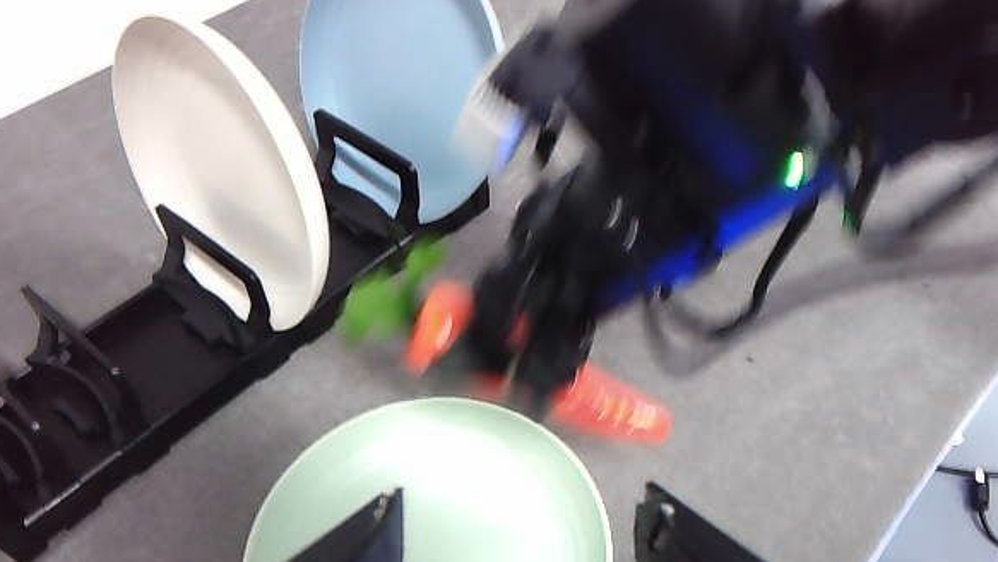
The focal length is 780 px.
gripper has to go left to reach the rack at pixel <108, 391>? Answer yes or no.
Yes.
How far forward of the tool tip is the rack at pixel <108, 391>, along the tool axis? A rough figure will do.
0.34m.
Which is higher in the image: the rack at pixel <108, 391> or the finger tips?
The rack at pixel <108, 391>.
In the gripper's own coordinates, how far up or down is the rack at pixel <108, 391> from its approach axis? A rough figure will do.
Down: 0.12m.
